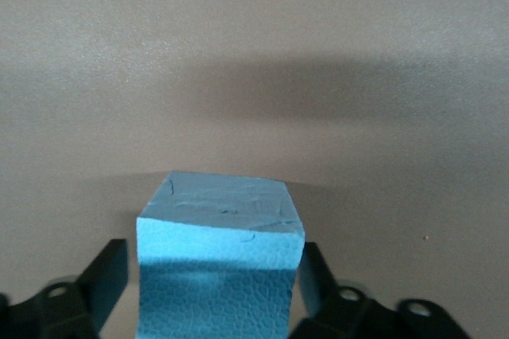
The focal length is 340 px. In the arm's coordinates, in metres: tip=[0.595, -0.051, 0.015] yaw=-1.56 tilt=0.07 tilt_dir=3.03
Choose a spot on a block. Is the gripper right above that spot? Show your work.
Block: at (214, 265)
Spot straight below the gripper: (213, 265)
Error right in the picture ≈ 0.004 m
Error up in the picture ≈ 0.026 m
Picture right, in the arm's axes = (cos(yaw), sin(yaw)) = (cos(-1.56), sin(-1.56)) = (0.011, -1.000)
Picture up, in the arm's axes = (-sin(yaw), cos(yaw)) = (1.000, 0.011)
Move = error right × picture right + error up × picture up = 0.004 × (0.011, -1.000) + 0.026 × (1.000, 0.011) = (0.026, -0.004) m
New position = tip + move = (0.595, -0.051) + (0.026, -0.004) = (0.621, -0.055) m
Distance to move = √(0.026² + (-0.004)²) = 0.026 m
Lined up (within 0.02 m)? 0.026 ≥ 0.02, so no
